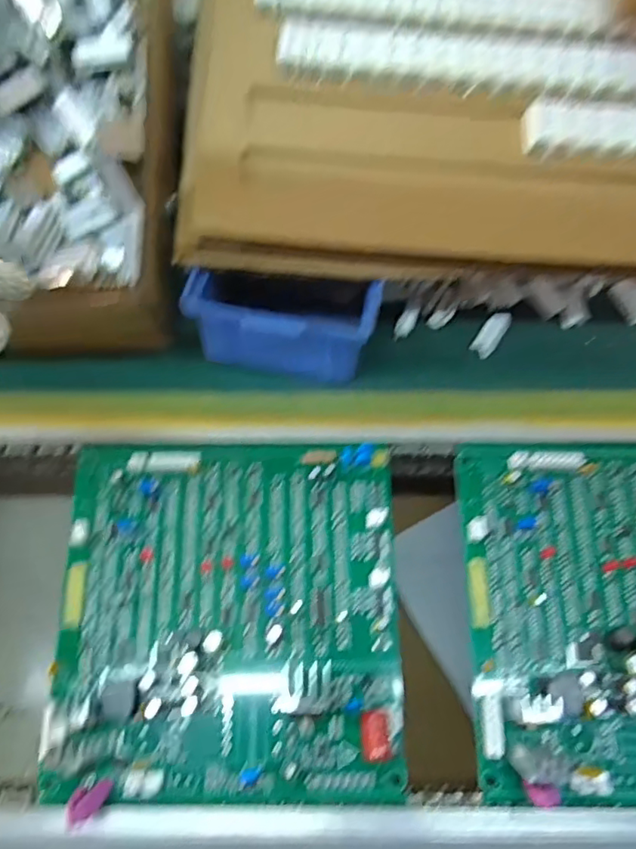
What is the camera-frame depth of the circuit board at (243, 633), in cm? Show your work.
Edge pixels: (222, 446), (222, 804)
Actual size parallel to the image plane ≈ 18.7 cm
Size in pixels = 804 − 446 = 358 px
Focal length ≈ 570 px
Depth = focal length × actual size / size in pixels = 570 × 18.7 / 358 = 29.8 cm
